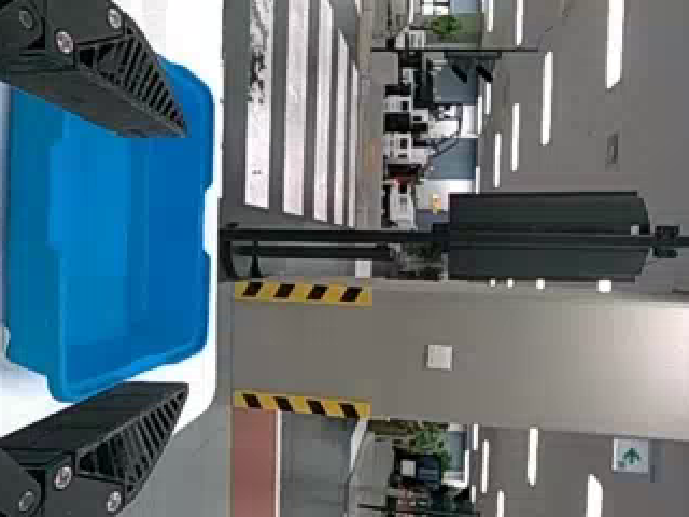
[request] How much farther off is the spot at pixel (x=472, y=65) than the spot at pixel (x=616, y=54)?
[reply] 2.65 meters
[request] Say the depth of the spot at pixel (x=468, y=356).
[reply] 2.45 meters
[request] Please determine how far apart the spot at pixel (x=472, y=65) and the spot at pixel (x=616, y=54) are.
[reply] 2.88 meters
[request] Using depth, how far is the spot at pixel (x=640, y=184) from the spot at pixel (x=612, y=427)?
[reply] 2.14 meters
